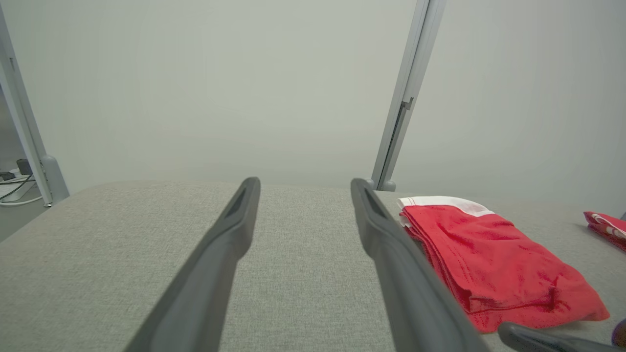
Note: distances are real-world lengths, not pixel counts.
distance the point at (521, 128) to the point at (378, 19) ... 546 millimeters
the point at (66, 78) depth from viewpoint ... 574 millimeters
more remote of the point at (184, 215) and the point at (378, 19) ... the point at (378, 19)
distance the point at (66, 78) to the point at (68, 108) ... 80 millimeters
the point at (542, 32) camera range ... 576 millimeters
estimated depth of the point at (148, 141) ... 661 millimeters
